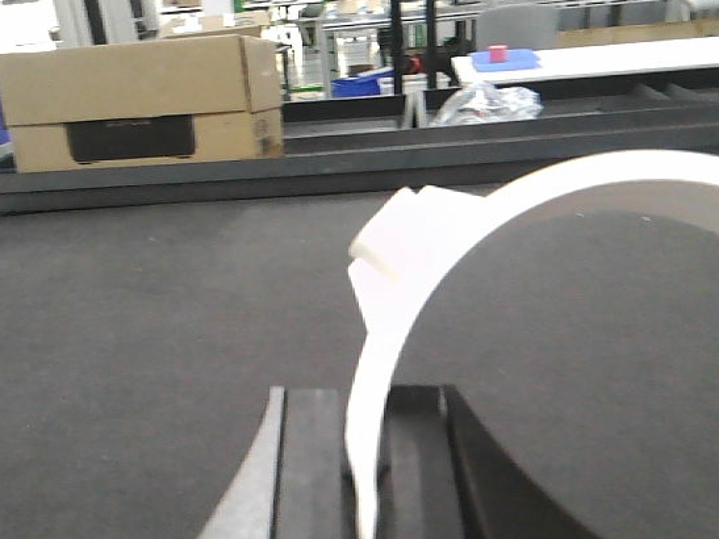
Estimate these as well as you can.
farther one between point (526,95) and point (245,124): Point (526,95).
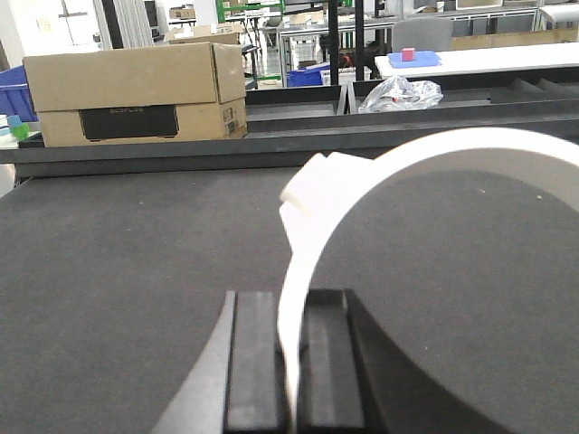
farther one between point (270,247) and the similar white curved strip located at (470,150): Point (270,247).
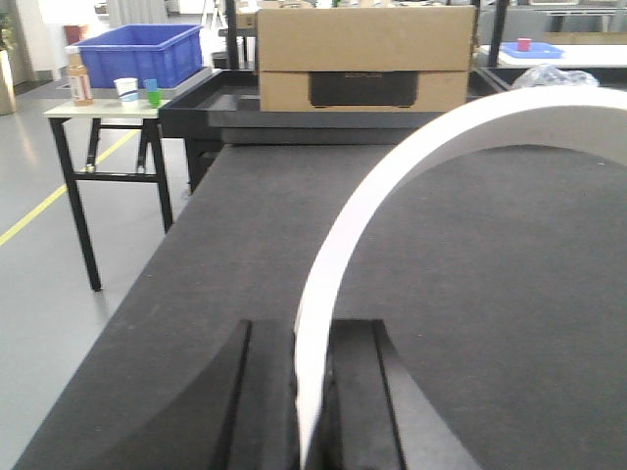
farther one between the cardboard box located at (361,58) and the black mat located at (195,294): The cardboard box.
